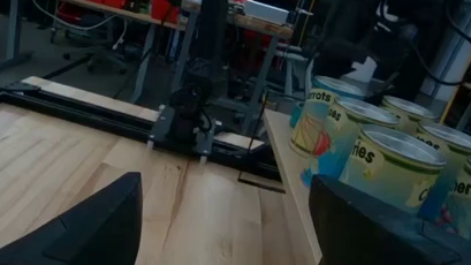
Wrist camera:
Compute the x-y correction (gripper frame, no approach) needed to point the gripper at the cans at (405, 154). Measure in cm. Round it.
Right by 15 centimeters / down by 7 centimeters

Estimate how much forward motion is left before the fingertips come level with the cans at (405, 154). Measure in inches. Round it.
7 inches

